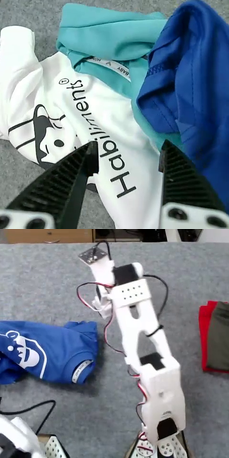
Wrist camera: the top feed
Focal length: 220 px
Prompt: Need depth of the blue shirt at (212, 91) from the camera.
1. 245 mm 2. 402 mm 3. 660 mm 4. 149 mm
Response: 4

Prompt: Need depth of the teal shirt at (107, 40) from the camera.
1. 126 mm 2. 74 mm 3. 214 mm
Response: 3

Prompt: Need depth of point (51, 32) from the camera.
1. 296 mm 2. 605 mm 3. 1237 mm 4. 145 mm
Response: 1

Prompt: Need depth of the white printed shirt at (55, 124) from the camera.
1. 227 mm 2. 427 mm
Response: 1

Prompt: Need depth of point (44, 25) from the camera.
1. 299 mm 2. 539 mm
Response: 1

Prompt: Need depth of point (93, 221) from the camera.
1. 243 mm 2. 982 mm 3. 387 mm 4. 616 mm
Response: 1

